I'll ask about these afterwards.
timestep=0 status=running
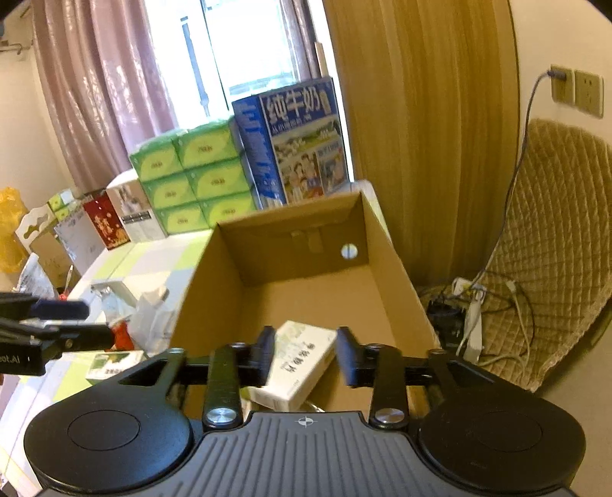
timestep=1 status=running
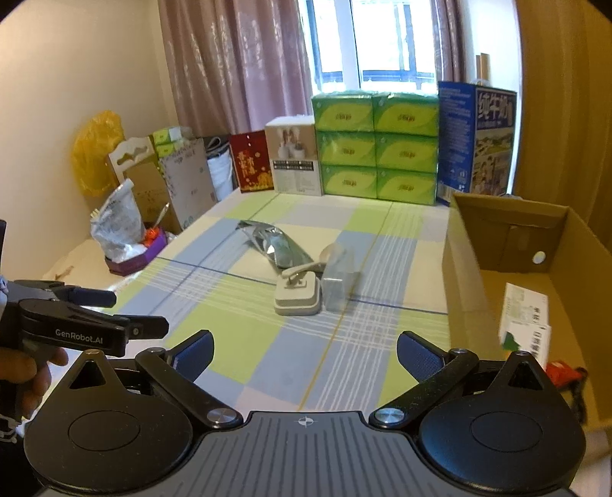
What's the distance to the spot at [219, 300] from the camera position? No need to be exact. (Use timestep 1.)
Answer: 17 inches
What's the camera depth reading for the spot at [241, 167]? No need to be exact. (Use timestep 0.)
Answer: 22 inches
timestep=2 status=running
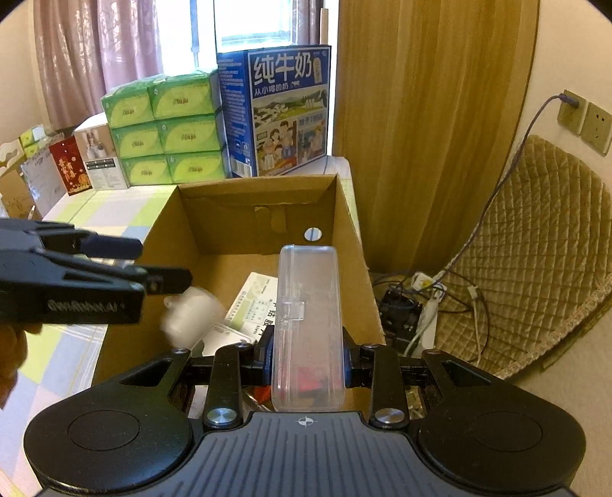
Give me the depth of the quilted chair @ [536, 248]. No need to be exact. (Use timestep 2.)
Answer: 18 inches
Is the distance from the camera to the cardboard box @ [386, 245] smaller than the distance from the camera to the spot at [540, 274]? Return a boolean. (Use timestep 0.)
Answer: True
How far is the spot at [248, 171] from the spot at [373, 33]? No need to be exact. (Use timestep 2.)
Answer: 16 inches
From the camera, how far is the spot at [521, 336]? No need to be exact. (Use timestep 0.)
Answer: 23 inches
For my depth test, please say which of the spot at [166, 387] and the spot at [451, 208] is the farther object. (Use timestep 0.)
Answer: The spot at [451, 208]
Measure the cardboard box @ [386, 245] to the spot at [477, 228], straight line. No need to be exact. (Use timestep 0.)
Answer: 27 inches
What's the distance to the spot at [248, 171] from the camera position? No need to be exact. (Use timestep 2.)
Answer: 22 inches
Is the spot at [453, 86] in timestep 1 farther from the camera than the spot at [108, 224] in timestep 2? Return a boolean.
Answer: False
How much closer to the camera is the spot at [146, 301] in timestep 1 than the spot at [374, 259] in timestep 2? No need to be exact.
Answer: 19 inches
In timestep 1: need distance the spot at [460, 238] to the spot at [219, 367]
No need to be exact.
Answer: 13 inches
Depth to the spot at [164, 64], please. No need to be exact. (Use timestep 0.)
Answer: 46 inches
